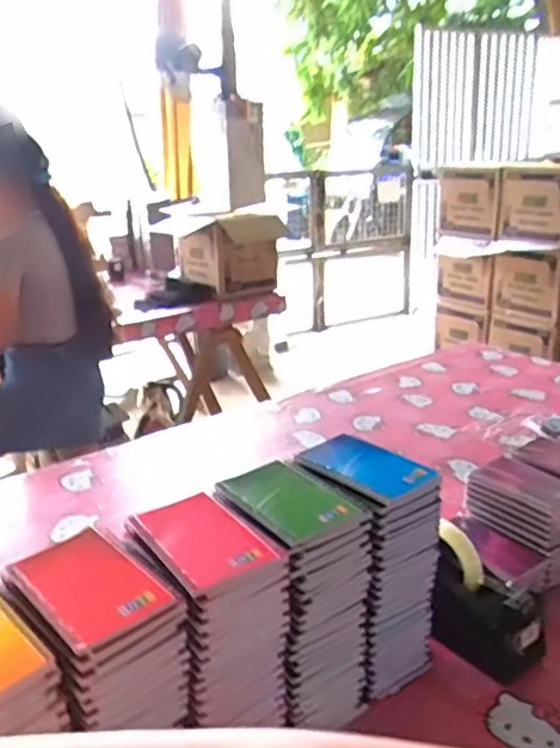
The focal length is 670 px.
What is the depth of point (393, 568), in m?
0.680
